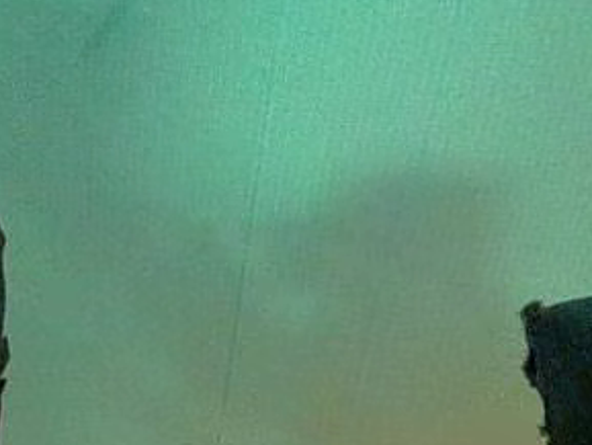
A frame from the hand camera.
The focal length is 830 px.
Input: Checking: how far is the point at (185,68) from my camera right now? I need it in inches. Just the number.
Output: 9.9
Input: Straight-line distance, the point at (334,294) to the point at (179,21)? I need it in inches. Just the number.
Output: 4.0
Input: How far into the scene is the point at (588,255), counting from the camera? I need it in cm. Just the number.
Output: 25.7
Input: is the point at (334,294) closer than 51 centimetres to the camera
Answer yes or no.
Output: yes
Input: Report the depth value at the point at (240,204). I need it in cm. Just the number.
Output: 26.7
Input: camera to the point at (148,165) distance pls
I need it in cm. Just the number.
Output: 26.6
